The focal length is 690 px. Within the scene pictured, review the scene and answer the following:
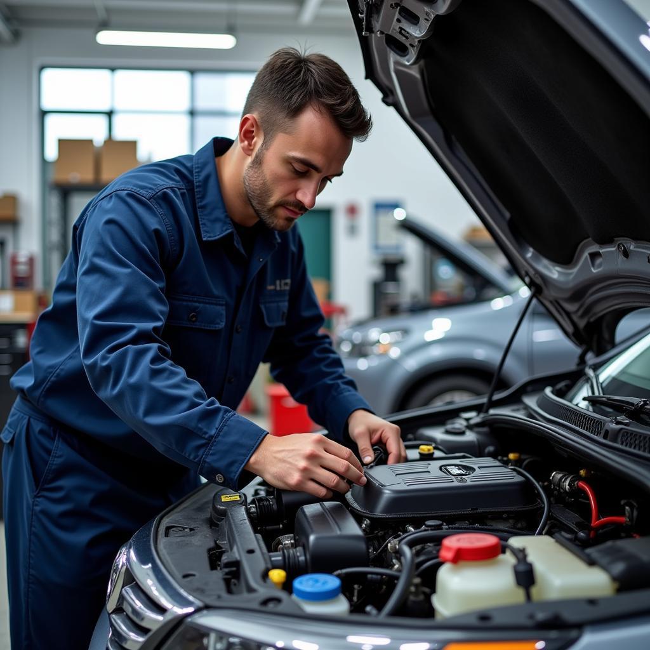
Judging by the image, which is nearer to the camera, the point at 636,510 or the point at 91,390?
the point at 636,510

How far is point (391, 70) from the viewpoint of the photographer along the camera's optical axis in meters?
1.62

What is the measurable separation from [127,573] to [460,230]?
9.26 metres

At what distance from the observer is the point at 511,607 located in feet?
2.85

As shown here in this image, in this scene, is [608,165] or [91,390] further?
[91,390]

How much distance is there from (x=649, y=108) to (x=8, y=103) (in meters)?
9.82

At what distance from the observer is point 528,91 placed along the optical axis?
132 centimetres

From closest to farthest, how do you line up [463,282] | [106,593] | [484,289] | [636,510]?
[636,510] → [106,593] → [484,289] → [463,282]

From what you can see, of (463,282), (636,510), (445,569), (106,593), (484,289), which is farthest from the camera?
(463,282)

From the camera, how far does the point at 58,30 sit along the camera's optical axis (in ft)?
30.5

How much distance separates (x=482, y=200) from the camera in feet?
5.66

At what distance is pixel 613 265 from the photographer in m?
1.49

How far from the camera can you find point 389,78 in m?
1.66

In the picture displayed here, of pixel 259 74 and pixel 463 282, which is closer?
pixel 259 74

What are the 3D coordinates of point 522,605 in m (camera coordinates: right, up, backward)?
(0.25, -0.35, -0.87)

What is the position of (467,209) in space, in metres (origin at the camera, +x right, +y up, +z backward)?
(2.07, 1.67, -10.07)

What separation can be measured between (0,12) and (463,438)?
8996 millimetres

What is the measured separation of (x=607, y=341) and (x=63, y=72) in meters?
9.33

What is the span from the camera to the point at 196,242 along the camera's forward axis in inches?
59.0

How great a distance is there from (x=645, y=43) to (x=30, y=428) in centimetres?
140

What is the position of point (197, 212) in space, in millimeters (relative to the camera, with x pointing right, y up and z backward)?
(-283, 251, -1545)

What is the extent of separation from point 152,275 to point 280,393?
345cm

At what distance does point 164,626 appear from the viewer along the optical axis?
3.20 ft
